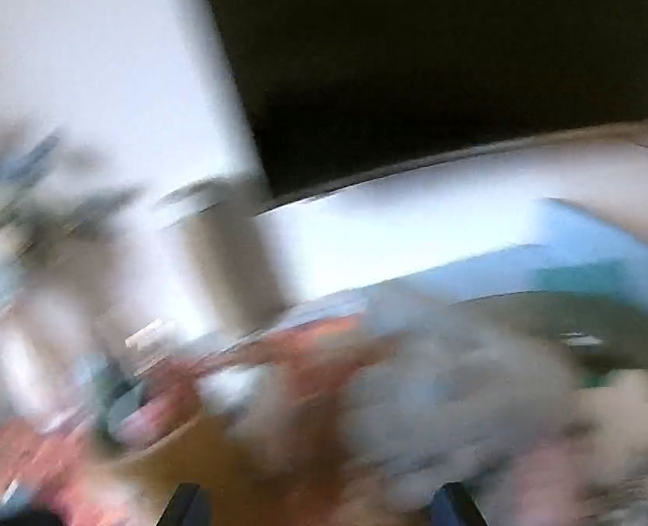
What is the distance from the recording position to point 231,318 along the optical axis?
0.599 meters

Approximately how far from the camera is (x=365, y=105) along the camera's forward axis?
18.91 inches

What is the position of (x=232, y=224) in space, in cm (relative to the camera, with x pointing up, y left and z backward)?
(4.9, 11.1, -58.2)

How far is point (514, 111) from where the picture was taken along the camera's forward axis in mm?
489

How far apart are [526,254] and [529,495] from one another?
45.6cm

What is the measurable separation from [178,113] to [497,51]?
37.2 cm

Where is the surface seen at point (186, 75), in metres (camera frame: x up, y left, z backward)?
(0.234, 0.161, -0.538)

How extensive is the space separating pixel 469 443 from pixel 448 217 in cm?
43.7

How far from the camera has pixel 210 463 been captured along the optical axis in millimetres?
256

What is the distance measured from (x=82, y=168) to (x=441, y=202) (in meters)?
0.469

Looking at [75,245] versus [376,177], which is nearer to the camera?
[376,177]

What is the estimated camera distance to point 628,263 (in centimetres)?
40.3

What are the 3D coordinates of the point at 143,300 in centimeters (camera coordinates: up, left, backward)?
(-4.5, 25.3, -64.2)

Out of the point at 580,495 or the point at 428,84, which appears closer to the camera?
the point at 580,495

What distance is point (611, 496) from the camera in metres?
0.195

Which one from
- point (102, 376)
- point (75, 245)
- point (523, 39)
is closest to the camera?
point (102, 376)

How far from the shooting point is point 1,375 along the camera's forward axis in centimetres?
66.3

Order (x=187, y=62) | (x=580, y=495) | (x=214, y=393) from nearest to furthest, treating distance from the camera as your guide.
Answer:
(x=580, y=495), (x=214, y=393), (x=187, y=62)

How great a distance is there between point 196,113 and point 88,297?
302 millimetres

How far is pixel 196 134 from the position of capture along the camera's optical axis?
1.858 ft

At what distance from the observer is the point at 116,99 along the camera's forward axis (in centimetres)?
53.8

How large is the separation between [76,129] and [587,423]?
619 millimetres

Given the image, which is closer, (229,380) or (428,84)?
(229,380)
